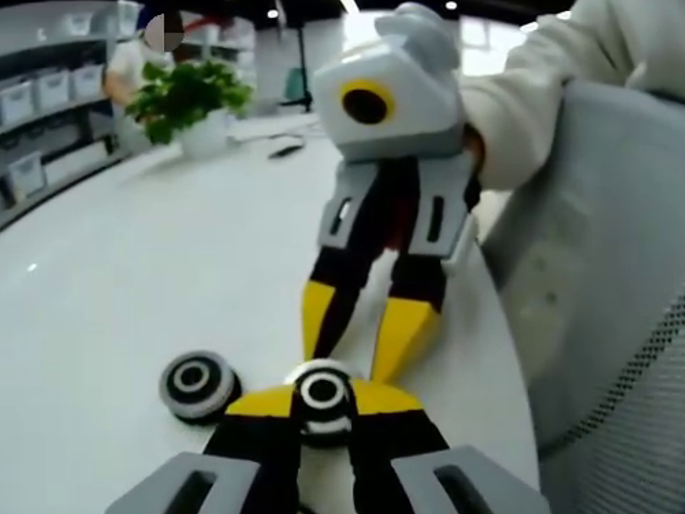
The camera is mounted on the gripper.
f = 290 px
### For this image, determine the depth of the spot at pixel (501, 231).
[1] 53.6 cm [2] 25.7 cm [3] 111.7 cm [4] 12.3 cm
2

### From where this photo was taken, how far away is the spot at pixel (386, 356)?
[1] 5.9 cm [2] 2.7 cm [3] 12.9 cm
3

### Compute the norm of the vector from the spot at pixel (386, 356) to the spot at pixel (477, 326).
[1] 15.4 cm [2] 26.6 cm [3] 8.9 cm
3

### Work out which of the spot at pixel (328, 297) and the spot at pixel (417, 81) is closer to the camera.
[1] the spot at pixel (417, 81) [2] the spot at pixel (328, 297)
1

